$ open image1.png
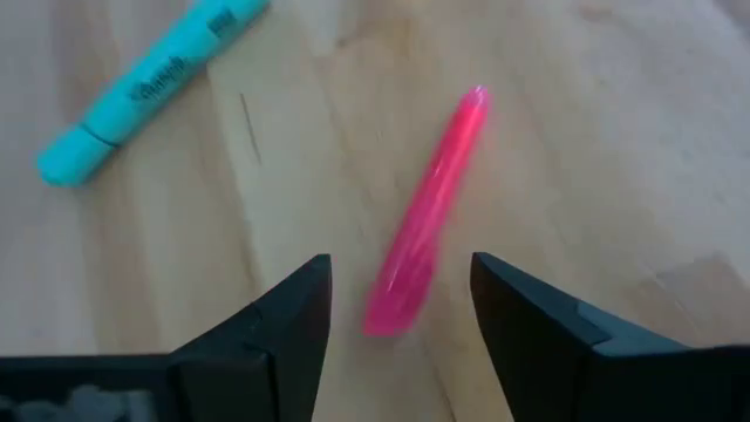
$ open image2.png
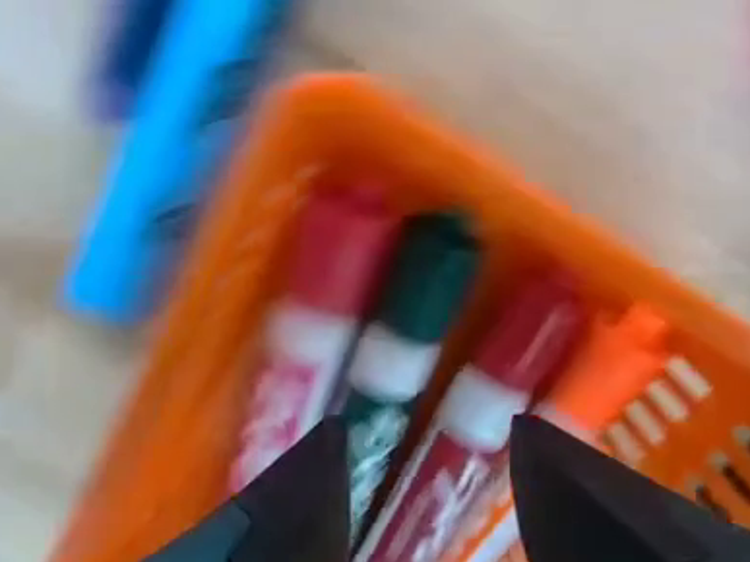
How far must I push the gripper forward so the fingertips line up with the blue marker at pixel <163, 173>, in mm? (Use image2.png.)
31 millimeters
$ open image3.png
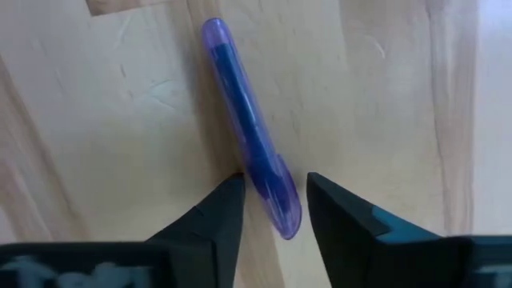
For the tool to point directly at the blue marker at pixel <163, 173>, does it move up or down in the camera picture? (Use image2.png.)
Up
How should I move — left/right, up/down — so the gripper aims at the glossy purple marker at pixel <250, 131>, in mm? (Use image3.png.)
Left 12 millimeters / up 24 millimeters
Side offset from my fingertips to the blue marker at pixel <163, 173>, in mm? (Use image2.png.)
Left 53 millimeters
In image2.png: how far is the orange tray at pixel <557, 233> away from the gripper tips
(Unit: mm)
40 millimeters
